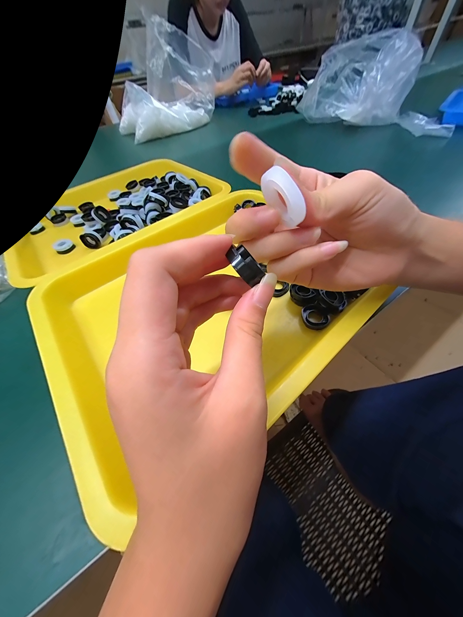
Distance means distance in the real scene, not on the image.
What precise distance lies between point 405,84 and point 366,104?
115 mm

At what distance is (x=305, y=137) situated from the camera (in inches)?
24.70

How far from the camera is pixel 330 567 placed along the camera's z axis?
0.23 m

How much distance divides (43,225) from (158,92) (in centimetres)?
69.6

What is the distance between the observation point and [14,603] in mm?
125

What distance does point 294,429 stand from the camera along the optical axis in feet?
1.42

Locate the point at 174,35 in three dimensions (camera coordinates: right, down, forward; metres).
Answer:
(-0.170, -0.813, 0.608)

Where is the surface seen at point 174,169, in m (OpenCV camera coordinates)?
(-0.116, -0.283, 0.415)

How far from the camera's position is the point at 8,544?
142 millimetres

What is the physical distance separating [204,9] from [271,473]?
1.59 m

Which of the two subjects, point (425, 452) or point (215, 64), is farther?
point (215, 64)

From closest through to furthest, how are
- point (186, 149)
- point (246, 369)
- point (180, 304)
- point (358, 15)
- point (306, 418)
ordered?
point (246, 369) < point (180, 304) < point (306, 418) < point (186, 149) < point (358, 15)

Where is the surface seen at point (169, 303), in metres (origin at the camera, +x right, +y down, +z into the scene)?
(-0.022, -0.002, 0.072)

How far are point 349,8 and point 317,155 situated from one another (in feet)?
3.15

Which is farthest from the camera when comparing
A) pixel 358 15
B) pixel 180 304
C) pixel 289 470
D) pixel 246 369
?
pixel 358 15

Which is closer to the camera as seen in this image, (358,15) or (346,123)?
(346,123)

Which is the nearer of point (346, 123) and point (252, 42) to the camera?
point (346, 123)

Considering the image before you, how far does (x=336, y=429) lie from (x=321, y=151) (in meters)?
0.76

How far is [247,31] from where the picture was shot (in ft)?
3.21

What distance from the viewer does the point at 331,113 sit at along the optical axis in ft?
1.75

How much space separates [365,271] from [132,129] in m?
0.93

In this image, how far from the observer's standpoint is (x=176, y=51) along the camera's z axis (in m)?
0.64

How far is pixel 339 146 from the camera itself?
590 millimetres
